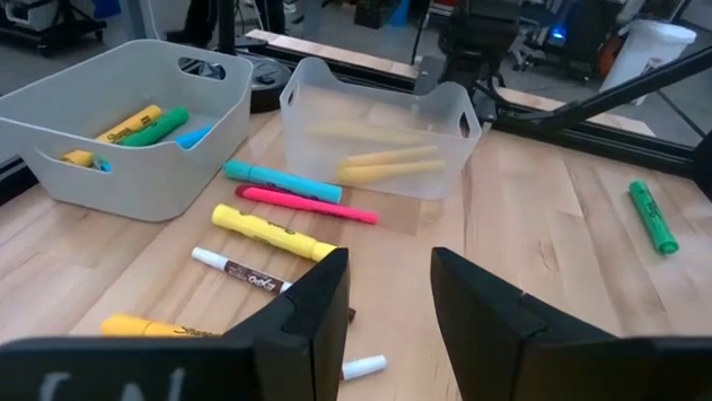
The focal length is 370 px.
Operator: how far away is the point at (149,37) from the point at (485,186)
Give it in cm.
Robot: 272.9cm
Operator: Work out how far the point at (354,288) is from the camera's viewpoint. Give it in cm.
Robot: 29.0cm
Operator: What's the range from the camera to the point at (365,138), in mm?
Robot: 358mm
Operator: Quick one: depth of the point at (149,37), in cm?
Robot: 242.5cm
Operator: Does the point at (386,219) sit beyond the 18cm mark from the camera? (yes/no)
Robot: yes
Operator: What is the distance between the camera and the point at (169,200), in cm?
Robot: 30.3cm
